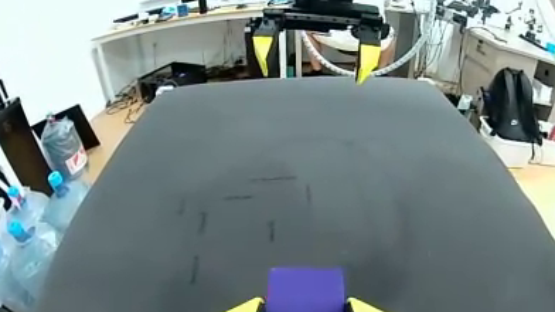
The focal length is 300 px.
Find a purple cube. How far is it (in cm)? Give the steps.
Position in the image: (305, 302)
Edges: (265, 304), (343, 304)
Size in the image = 343 - 265 = 78 px
Actual size ~ 2.9 cm
Distance = focal length * actual size / size in the image = 300 * 2.9 / 78 = 11.2 cm
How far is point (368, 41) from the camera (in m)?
0.27
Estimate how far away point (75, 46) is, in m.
1.75
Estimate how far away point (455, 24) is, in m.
1.80
